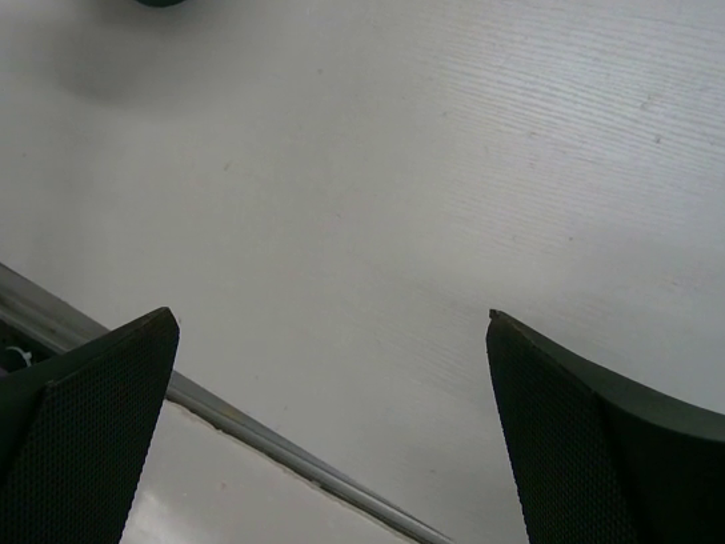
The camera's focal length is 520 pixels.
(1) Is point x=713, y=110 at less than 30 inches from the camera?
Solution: yes
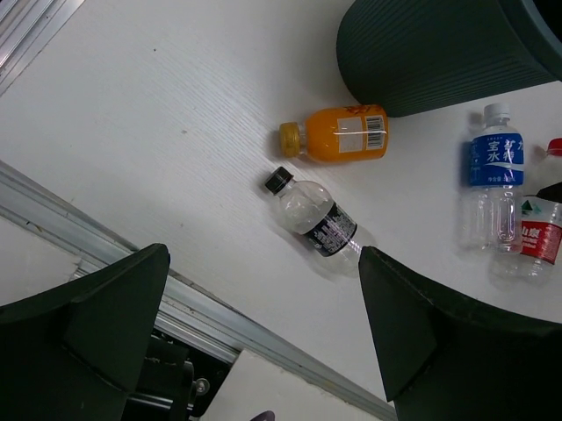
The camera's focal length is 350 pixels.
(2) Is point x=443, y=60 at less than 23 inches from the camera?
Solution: yes
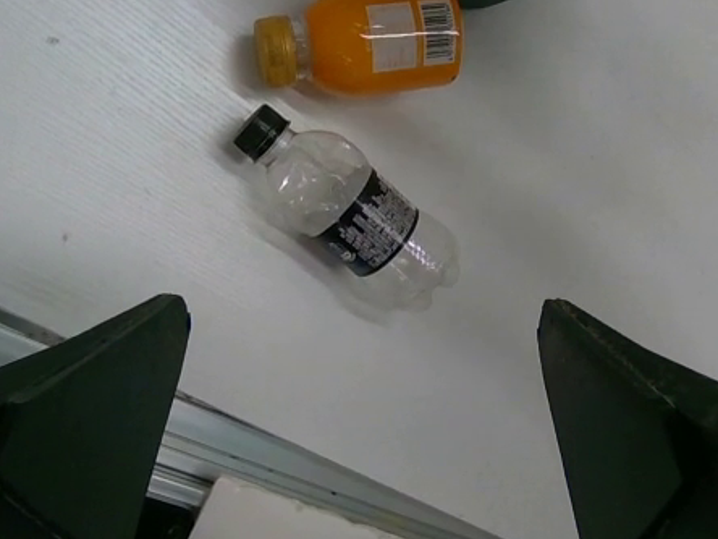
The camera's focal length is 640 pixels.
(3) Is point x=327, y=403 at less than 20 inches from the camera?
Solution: yes
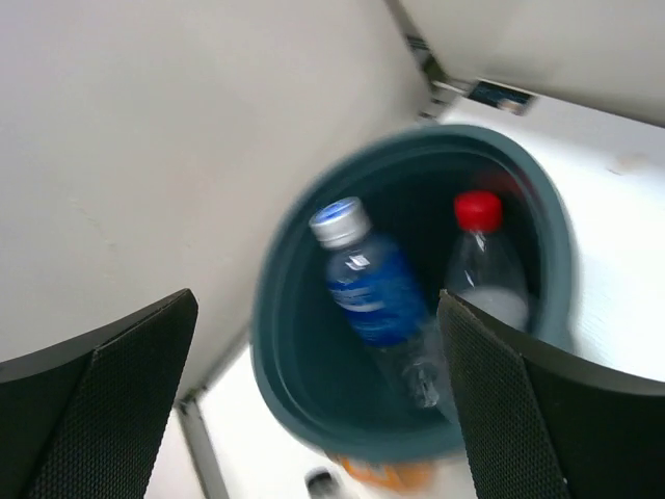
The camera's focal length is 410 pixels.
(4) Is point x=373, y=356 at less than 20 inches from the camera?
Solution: yes
